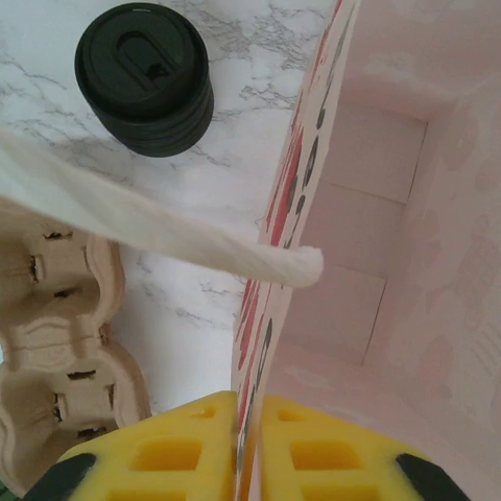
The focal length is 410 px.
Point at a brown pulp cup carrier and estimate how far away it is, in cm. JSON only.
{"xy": [44, 281], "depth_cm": 31.7}
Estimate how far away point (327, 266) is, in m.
0.337
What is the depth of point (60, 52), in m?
0.340
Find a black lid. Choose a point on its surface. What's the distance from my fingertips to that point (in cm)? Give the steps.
Where the fingertips would meet: pixel (247, 412), depth ≈ 9.3 cm
Black lid: pixel (142, 57), depth ≈ 26.3 cm
Ahead = object depth - fingertip depth = 26.3 - 9.3 = 17.0 cm
Right of the fingertips ≈ -6.7 cm
Down from the fingertips ≈ -16.2 cm
Straight-line distance = sqrt(ahead^2 + right^2 + down^2) = sqrt(17.0^2 + (-6.7)^2 + (-16.2)^2) = 24.4 cm
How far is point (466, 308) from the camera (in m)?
0.228
